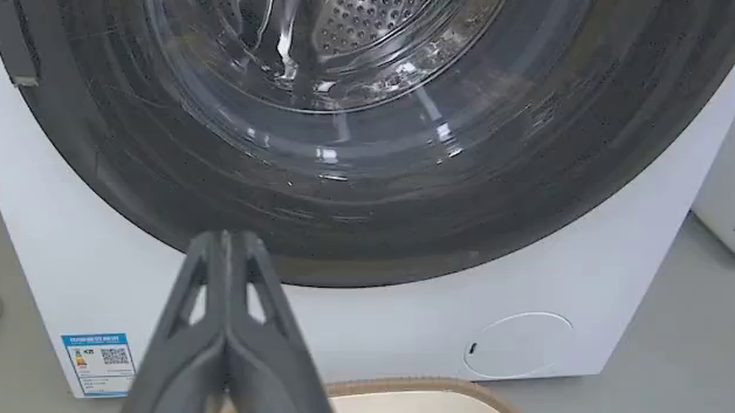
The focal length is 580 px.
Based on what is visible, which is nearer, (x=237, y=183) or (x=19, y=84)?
(x=19, y=84)

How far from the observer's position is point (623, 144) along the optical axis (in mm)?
457

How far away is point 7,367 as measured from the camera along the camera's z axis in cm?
65.5

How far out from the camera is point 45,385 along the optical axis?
0.642 metres

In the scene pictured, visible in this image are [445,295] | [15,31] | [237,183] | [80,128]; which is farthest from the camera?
[445,295]

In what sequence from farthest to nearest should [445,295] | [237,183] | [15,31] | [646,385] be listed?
[646,385] → [445,295] → [237,183] → [15,31]

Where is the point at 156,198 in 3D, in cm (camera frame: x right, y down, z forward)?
(-16.3, -0.6, 41.9)

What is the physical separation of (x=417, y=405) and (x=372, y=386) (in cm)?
4.4

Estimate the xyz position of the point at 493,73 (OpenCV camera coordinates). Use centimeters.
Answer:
(9.5, -10.4, 47.9)

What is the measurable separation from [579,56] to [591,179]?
0.092m

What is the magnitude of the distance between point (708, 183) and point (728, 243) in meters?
0.095

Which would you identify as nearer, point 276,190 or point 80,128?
point 80,128

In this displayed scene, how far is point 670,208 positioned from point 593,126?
0.527ft

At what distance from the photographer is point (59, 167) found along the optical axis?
41.8cm

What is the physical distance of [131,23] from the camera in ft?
1.235

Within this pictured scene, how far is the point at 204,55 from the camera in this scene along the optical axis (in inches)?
16.90

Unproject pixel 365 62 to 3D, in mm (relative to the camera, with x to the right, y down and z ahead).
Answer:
(-4, -120, 489)

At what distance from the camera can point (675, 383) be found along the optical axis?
74.9 cm

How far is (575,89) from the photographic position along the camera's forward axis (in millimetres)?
442

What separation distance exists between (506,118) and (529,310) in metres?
0.233

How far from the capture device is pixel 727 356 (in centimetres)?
78.8

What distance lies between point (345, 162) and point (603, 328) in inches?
13.82

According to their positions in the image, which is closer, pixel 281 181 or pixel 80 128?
pixel 80 128
